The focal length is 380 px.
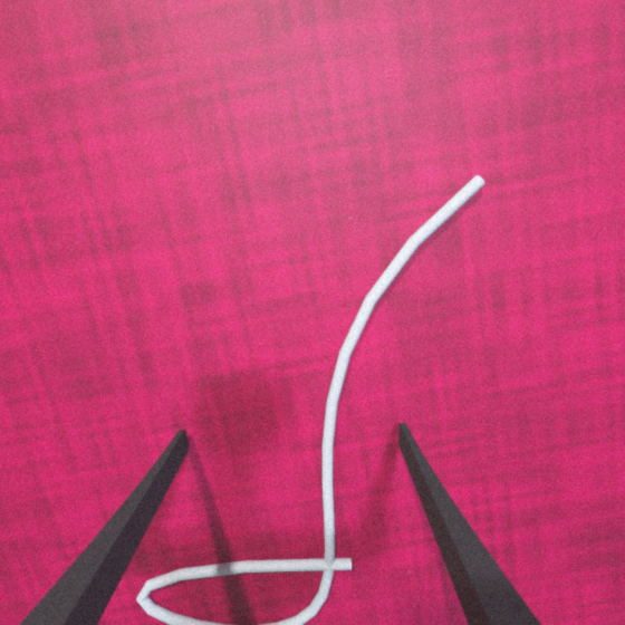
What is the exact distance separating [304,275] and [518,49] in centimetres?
10.5

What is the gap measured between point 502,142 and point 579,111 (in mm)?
28

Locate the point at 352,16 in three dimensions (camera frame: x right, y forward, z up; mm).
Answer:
(13, 124, 98)

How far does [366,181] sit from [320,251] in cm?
3.0

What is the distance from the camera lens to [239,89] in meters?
0.128

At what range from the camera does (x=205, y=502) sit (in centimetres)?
15.8

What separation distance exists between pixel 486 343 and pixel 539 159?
6.9 cm

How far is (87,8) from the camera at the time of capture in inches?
4.83

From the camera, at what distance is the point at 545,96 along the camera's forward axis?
0.424ft

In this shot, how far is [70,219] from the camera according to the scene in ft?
0.444

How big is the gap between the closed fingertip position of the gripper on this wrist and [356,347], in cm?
4.3

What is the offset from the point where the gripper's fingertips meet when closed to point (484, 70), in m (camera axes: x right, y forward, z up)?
(0.066, -0.021, 0.131)

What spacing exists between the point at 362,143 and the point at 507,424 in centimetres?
12.3

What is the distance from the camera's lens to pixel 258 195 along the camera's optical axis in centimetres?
13.4

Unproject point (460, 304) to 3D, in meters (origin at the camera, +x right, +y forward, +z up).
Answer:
(0.056, 0.143, 0.003)

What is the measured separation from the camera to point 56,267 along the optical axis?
0.455ft

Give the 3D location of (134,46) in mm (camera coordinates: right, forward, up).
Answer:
(-59, 125, 88)

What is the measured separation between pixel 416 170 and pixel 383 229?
0.023m

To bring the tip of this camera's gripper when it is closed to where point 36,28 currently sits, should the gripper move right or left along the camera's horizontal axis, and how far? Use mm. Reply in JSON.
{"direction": "left", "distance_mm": 83}

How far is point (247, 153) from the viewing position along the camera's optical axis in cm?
13.2

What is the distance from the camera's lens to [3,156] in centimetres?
13.1
